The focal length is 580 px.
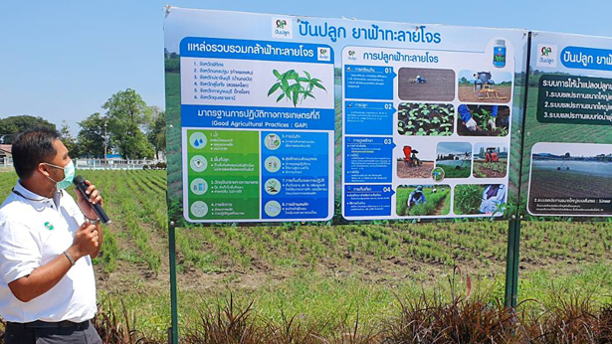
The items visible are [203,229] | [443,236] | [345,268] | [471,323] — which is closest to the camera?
[471,323]

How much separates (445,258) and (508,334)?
25.7 ft

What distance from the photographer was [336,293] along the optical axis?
8.10 meters

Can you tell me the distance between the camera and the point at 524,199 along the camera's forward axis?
14.1 ft

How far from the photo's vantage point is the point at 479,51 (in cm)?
415

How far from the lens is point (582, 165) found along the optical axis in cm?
438

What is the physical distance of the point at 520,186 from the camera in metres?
4.27

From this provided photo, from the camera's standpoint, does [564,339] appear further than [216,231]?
No

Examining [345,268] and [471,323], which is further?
[345,268]

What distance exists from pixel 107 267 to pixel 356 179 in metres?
8.67

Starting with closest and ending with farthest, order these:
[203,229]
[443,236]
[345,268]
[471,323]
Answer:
[471,323], [345,268], [443,236], [203,229]

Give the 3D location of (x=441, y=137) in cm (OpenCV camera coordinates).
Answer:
(98, -25, 411)

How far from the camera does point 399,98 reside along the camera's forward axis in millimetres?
4049

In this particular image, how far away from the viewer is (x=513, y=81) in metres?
4.22

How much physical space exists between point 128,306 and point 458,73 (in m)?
5.12

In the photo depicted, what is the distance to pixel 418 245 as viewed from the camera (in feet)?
44.1

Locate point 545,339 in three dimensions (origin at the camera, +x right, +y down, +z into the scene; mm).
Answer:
(1747, 1221, 3996)

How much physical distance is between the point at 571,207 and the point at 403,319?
5.34 feet

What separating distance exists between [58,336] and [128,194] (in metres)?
30.2

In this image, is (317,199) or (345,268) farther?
(345,268)

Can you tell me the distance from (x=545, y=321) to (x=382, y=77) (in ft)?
7.18

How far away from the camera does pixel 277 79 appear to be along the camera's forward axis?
12.7 ft

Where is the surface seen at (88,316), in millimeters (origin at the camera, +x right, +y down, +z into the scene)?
(-1123, 757, 3127)
